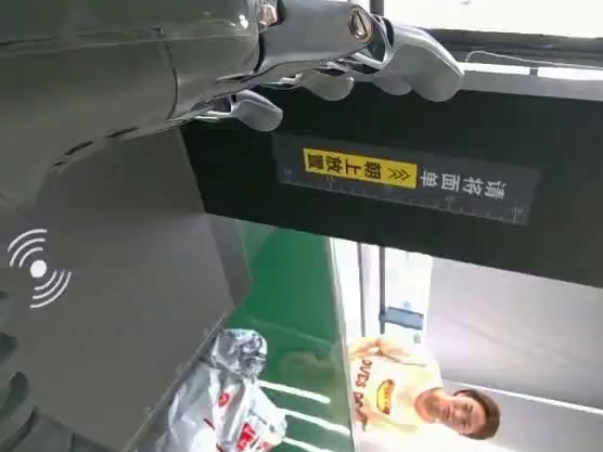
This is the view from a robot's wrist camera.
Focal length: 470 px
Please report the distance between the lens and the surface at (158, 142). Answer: Around 38.7 cm.
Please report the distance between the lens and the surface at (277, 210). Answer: Around 40.9 cm.
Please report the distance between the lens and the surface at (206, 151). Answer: Around 40.5 cm.
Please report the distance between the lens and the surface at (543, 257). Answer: Around 32.7 cm.
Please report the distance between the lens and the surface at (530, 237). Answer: Around 32.2 cm.
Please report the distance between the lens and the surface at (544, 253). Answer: Around 32.4 cm.
